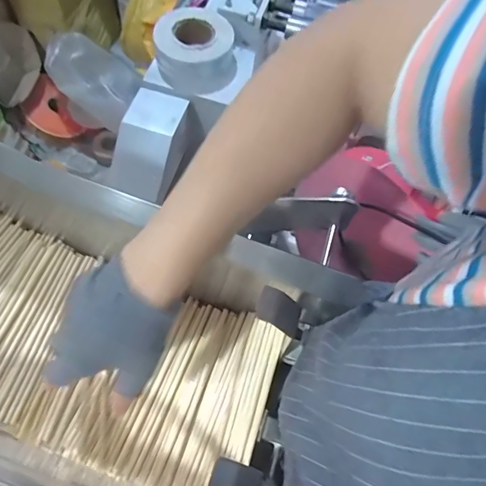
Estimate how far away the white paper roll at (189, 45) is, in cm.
86.2
